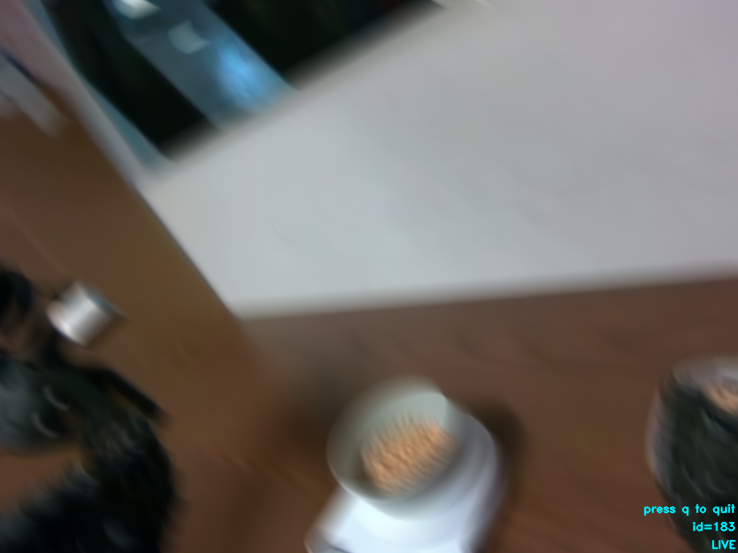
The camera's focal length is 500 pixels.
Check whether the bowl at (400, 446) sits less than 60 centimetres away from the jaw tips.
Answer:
yes
